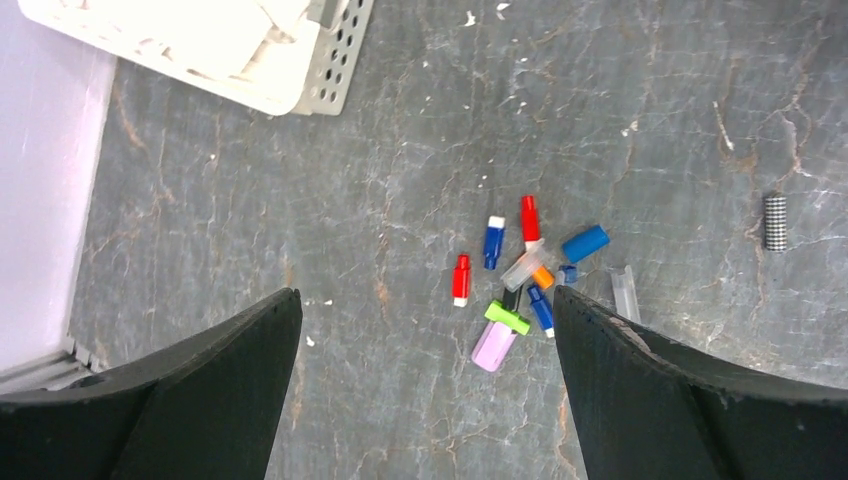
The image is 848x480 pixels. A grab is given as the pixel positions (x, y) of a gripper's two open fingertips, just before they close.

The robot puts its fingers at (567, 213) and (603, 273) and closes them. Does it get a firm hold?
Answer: Yes

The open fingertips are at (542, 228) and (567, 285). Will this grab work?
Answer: No

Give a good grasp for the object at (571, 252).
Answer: [[570, 221], [600, 264]]

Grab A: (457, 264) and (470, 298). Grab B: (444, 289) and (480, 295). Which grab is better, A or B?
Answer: B

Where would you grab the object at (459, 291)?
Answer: [[443, 277], [484, 280]]

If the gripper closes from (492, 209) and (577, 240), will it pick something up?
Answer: No

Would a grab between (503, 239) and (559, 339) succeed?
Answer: Yes

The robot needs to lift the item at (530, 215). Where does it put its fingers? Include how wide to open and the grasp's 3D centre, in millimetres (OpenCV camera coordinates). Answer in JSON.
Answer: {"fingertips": [[495, 264], [579, 295]], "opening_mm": 66, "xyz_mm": [80, 29, 329]}

